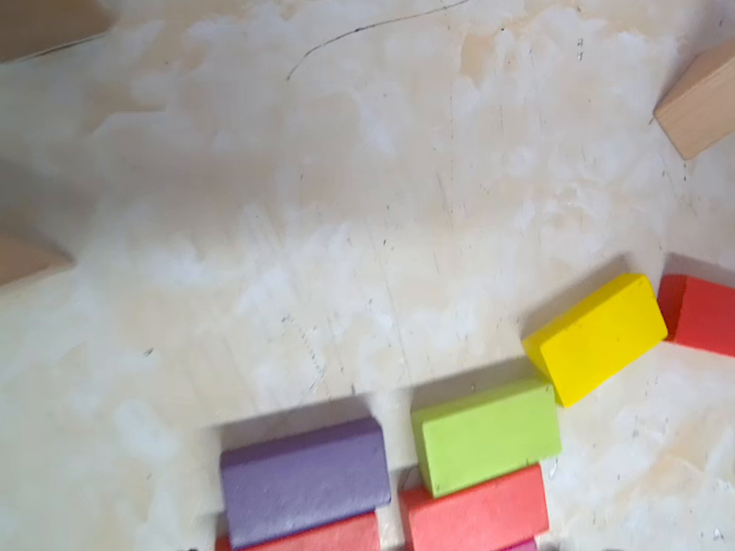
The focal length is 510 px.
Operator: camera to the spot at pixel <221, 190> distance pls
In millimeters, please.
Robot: 190
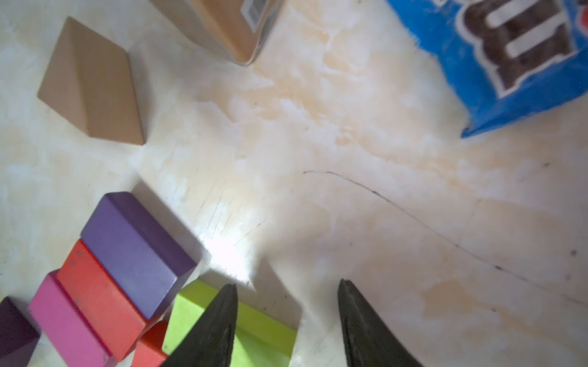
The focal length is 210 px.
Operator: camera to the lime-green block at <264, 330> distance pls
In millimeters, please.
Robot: 103
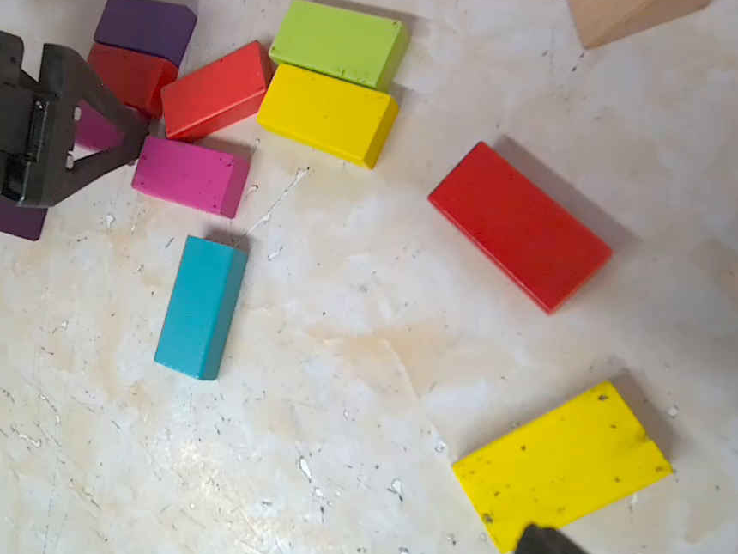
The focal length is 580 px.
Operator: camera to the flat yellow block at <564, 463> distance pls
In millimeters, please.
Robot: 222
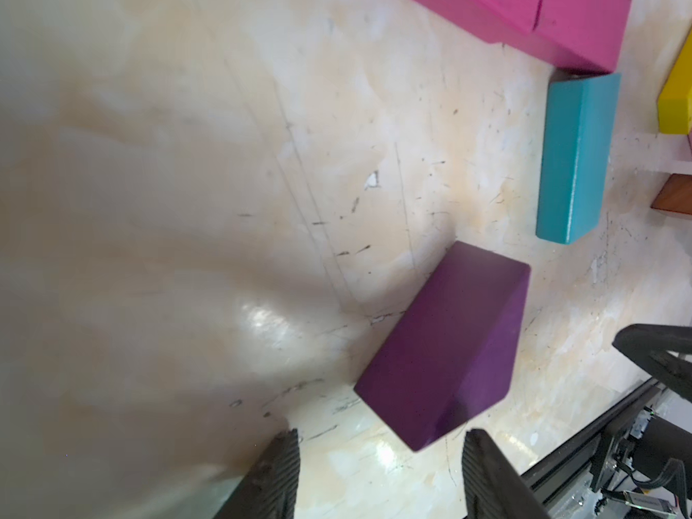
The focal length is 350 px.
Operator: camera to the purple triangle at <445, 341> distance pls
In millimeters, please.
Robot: 98
